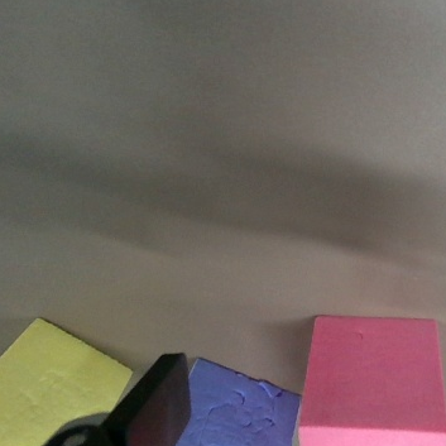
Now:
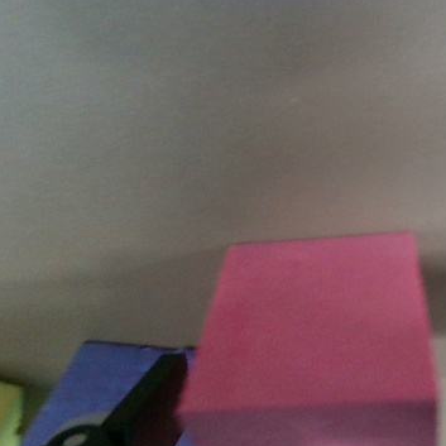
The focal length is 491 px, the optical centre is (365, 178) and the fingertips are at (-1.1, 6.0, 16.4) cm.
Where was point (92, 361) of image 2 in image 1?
[204, 374]
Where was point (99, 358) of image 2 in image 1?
[208, 373]
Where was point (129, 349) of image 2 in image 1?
[229, 372]
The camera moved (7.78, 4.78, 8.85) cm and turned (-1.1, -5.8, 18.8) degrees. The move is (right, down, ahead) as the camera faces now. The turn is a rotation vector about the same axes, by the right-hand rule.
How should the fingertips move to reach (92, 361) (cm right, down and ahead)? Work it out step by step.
Same point in image 1: (204, 374)
Lens distortion: small
With the camera's turn undone = (204, 374) rotated by (1.1, 5.8, -18.8) degrees = (325, 392)
Parallax in x = 325 - 92 = 233 px
Pixels from centre = 325 - 365 = -40 px
Depth = (focal length * move right - pixels from centre * move ahead) / parallax = (491 * 7.78 - (-40) * 8.85) / 233 = (3819.98 - (-354)) / 233 = 4173.98 / 233 = 17.9 cm
Right of the camera ≈ -10.1 cm
Down from the camera ≈ 6.8 cm
From the fingertips = (right, down, depth) - fingertips = (-10.1, 6.8, 17.9) - (-1.1, 6.0, 16.4) = (-9.0, 0.8, 1.5) cm
Between the fingers? no
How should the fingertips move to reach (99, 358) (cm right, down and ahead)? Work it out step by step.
Same point in image 1: (208, 373)
Lens distortion: small
With the camera's turn undone = (208, 373) rotated by (1.1, 5.8, -18.8) degrees = (328, 390)
Parallax in x = 328 - 99 = 229 px
Pixels from centre = 328 - 365 = -37 px
Depth = (focal length * move right - pixels from centre * move ahead) / parallax = (491 * 7.78 - (-37) * 8.85) / 229 = (3819.98 - (-327.45)) / 229 = 4147.43 / 229 = 18.1 cm
Right of the camera = (x - centre x) * depth / focal length = (99 - 365) * 18.1 / 491 = -9.8 cm
Down from the camera = (y - centre y) * depth / focal length = (358 - 178) * 18.1 / 491 = 6.6 cm
From the fingertips = (right, down, depth) - fingertips = (-9.8, 6.6, 18.1) - (-1.1, 6.0, 16.4) = (-8.7, 0.6, 1.7) cm
Between the fingers? no
